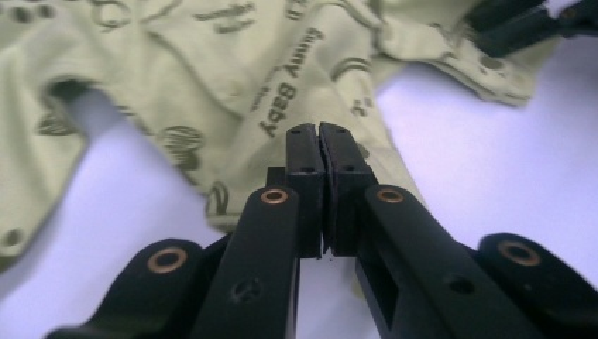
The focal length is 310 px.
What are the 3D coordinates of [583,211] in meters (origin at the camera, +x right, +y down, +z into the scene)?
(0.183, 0.027, 0.196)

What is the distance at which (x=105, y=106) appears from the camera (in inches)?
6.96

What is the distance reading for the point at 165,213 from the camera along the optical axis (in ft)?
0.54

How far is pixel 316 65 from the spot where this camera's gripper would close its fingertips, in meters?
0.07

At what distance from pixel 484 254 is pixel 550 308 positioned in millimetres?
14

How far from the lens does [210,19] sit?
0.18 m

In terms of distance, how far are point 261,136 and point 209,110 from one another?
4.6 cm

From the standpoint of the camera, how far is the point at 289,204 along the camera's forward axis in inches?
3.08

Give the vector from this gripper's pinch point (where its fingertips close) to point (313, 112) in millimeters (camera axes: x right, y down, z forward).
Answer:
(2, -23, 39)

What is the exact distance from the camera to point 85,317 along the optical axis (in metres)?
0.15

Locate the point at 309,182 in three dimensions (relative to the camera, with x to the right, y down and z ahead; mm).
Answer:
(3, 4, 88)

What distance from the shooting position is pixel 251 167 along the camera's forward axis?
0.454ft

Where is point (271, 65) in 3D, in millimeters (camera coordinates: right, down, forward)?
(-17, -62, 182)

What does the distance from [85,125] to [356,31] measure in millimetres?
165

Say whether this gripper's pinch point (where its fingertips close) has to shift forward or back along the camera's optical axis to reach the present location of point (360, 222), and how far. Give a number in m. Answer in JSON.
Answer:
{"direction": "back", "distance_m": 0.021}

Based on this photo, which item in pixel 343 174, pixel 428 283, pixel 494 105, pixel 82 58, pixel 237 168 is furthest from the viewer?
pixel 494 105

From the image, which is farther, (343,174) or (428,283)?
(343,174)

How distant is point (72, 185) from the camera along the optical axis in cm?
16.3

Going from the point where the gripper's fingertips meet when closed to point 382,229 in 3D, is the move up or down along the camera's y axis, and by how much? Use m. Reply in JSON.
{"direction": "down", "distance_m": 0.018}

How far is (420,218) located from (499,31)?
18.6 cm

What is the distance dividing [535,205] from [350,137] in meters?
0.16

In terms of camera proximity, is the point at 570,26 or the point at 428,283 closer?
the point at 428,283

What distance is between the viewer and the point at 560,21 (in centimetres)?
17.4

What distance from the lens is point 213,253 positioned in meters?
0.07

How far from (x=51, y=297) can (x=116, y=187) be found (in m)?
0.06

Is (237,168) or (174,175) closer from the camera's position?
(237,168)

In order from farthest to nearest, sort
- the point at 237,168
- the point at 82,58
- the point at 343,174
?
the point at 82,58 → the point at 237,168 → the point at 343,174
